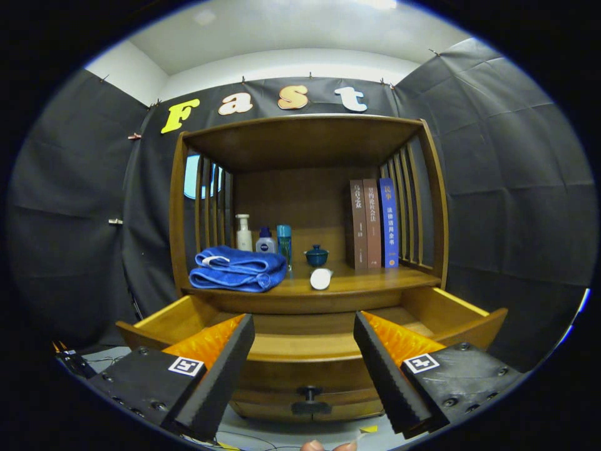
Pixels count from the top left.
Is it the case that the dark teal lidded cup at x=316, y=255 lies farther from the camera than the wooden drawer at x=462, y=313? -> Yes
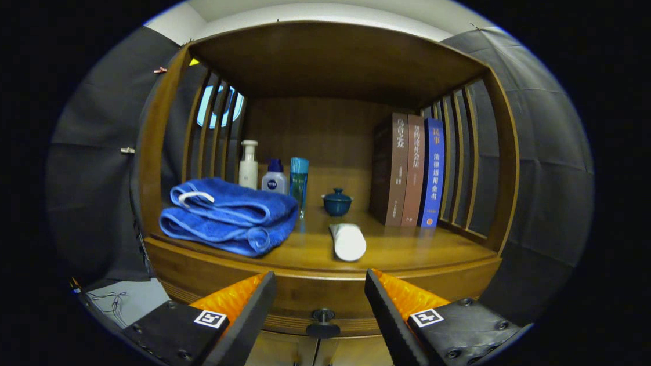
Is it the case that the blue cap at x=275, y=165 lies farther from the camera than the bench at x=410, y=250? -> Yes
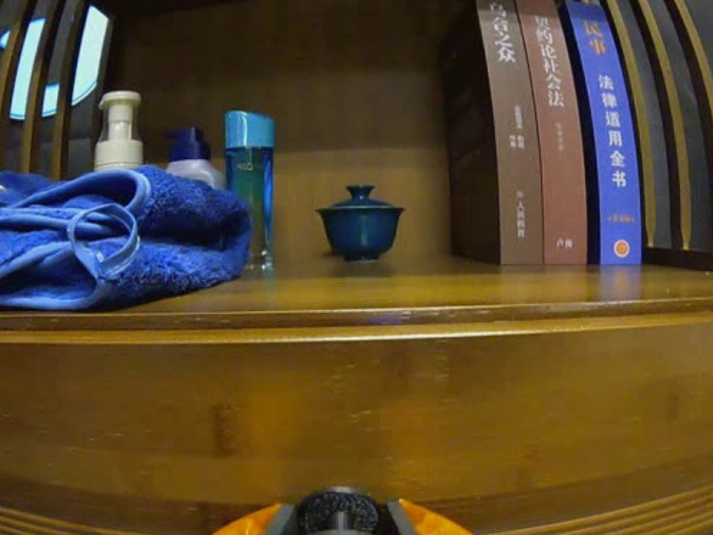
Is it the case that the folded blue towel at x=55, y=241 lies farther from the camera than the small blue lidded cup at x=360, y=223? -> No
